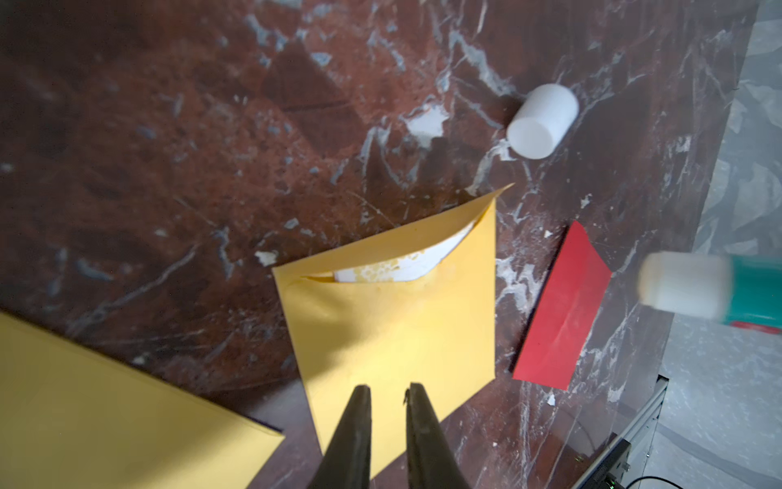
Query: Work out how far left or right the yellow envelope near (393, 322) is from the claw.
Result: right by 0.2 centimetres
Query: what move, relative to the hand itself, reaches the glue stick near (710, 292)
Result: right by 10.7 centimetres / up by 3.3 centimetres / forward by 1.2 centimetres
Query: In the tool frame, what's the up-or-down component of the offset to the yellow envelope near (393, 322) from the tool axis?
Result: up by 0.5 centimetres
